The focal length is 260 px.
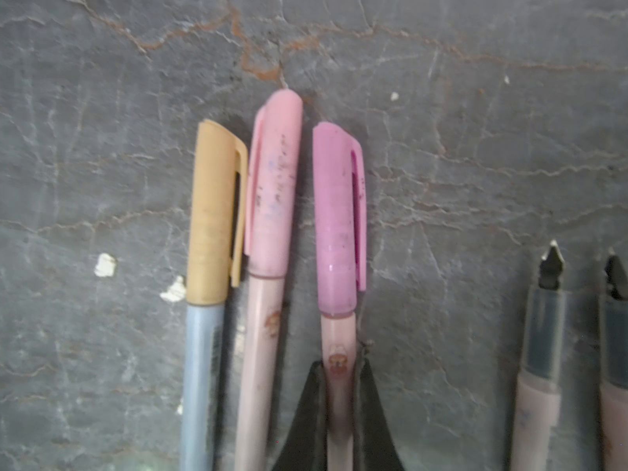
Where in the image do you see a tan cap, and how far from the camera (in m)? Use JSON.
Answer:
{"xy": [213, 211], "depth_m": 0.092}

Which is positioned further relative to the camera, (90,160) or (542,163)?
(90,160)

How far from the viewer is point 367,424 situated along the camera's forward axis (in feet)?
0.221

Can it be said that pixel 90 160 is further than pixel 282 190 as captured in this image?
Yes

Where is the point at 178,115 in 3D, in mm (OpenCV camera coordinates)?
(-51, -42, 104)

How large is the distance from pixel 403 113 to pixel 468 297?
6.6 centimetres

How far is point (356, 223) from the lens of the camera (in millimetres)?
93

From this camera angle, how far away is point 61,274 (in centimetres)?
11.2

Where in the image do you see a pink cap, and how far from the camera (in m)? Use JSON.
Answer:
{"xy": [274, 183], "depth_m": 0.087}

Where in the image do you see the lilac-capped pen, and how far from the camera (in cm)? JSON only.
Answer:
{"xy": [338, 329], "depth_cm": 8.7}

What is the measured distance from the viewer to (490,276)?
9.1 centimetres

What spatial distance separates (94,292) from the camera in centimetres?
11.0

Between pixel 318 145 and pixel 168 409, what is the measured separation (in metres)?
0.108

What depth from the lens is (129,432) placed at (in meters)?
0.110

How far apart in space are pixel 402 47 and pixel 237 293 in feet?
0.339

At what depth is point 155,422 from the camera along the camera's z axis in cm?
10.9

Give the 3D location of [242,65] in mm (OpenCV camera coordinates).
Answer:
(-26, -59, 100)

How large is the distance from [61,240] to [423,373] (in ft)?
0.477

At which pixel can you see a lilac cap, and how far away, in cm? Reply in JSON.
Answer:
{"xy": [337, 219], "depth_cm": 8.5}

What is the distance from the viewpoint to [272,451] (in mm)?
103
